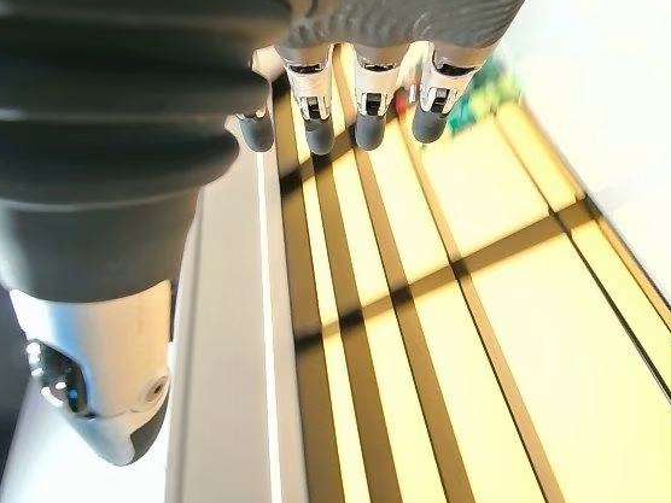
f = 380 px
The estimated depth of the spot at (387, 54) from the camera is 12.6 centimeters.
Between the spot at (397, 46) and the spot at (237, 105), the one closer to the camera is the spot at (237, 105).
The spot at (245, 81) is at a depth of 6.4 centimeters.
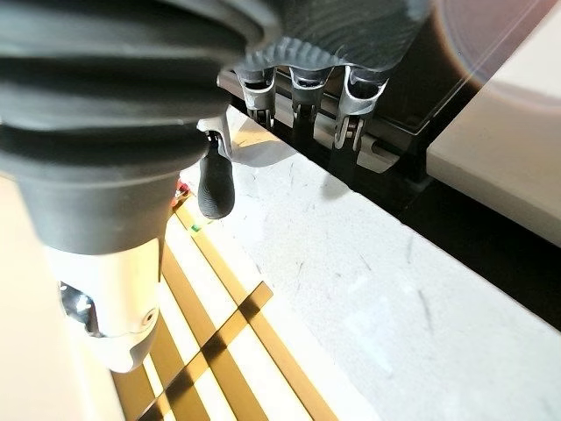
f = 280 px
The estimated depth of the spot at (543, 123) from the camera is 12.6 centimeters.
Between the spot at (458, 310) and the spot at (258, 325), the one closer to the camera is the spot at (458, 310).
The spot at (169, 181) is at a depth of 6.1 centimeters.
